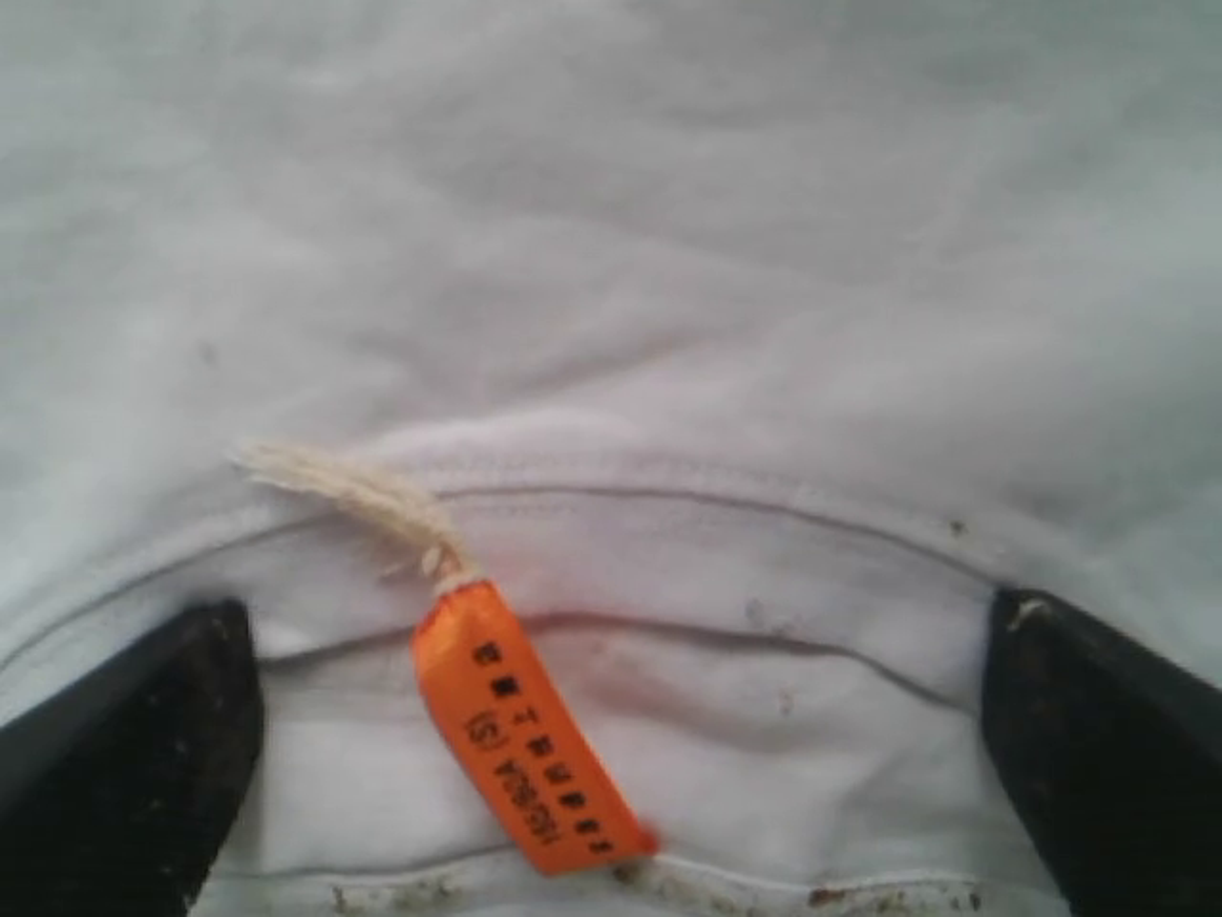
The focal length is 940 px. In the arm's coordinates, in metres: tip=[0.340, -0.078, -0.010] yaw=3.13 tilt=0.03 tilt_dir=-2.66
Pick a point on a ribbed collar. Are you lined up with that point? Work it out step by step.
Ribbed collar: at (802, 526)
Where the gripper would land: (619, 652)
Gap right in the picture ≈ 0.023 m
Gap up in the picture ≈ 0.018 m
Picture right, in the arm's axes = (cos(yaw), sin(yaw)) = (cos(3.13), sin(3.13)) = (-1.000, 0.012)
Picture up, in the arm's axes = (-sin(yaw), cos(yaw)) = (-0.012, -1.000)
Move = gap right × picture right + gap up × picture up = 0.023 × (-1.000, 0.012) + 0.018 × (-0.012, -1.000) = (-0.023, -0.018) m
New position = tip + move = (0.340, -0.078) + (-0.023, -0.018) = (0.317, -0.096) m
Distance to move = √((-0.023)² + (-0.018)²) = 0.029 m
Lined up (within 0.02 m)? 0.029 ≥ 0.02, so no
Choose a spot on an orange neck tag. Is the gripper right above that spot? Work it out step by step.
Orange neck tag: at (512, 751)
Where the gripper would land: (619, 652)
Gap right in the picture ≈ -0.013 m
Gap up in the picture ≈ -0.003 m
Picture right, in the arm's axes = (cos(yaw), sin(yaw)) = (cos(3.13), sin(3.13)) = (-1.000, 0.012)
Picture up, in the arm's axes = (-sin(yaw), cos(yaw)) = (-0.012, -1.000)
Move = gap right × picture right + gap up × picture up = -0.013 × (-1.000, 0.012) + (-0.003) × (-0.012, -1.000) = (0.013, 0.003) m
New position = tip + move = (0.340, -0.078) + (0.013, 0.003) = (0.353, -0.075) m
Distance to move = √(0.013² + 0.003²) = 0.013 m
Lined up (within 0.02 m)? 0.013 < 0.02, so yes
